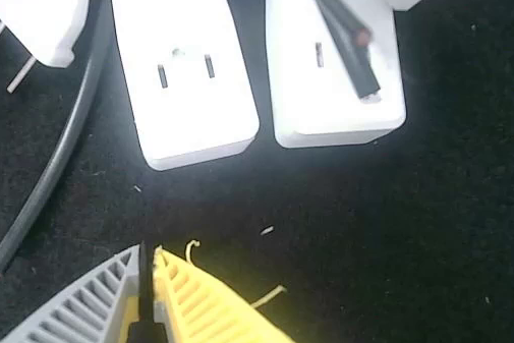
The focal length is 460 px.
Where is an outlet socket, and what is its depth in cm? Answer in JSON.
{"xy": [181, 73], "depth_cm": 11.9}
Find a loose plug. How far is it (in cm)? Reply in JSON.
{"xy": [44, 10], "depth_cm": 12.1}
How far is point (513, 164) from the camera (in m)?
0.137
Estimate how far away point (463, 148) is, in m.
0.138
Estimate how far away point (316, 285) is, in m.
0.133
